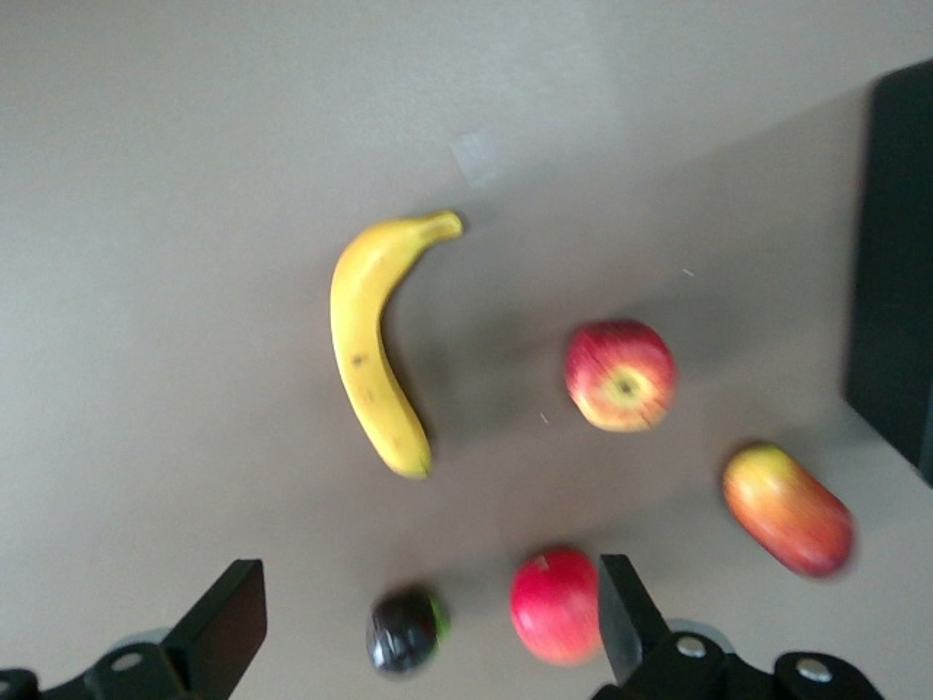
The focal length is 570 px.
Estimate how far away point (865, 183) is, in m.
0.357
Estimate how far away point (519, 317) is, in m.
0.395
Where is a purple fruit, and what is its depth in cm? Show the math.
Position in the image: (404, 629)
Endpoints: (368, 630), (445, 630)
Apparent span = 445 - 368 = 77 px
Physical span: about 6.4 cm
Depth = focal length * physical span / apparent span = 570 * 6.4 / 77 = 47.4 cm
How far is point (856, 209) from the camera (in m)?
0.366
